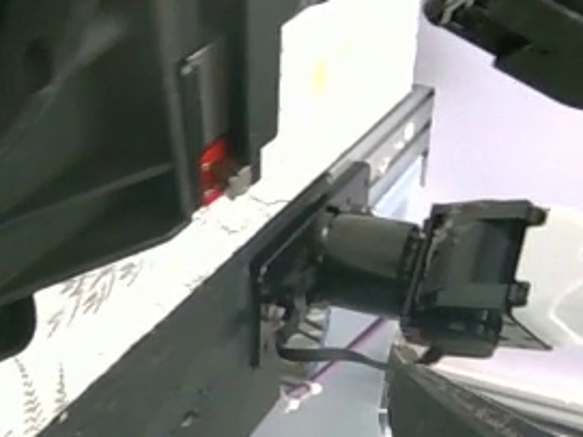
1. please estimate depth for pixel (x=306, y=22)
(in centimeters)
That's 48.8 cm.
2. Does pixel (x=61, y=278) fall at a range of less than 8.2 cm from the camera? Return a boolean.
false
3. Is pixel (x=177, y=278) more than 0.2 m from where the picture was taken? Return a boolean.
true
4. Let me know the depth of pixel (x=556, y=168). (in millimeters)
Maybe 786 mm.
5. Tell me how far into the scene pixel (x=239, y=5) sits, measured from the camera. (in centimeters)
Close to 16.3 cm.
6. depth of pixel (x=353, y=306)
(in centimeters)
Somewhere near 54.7 cm.
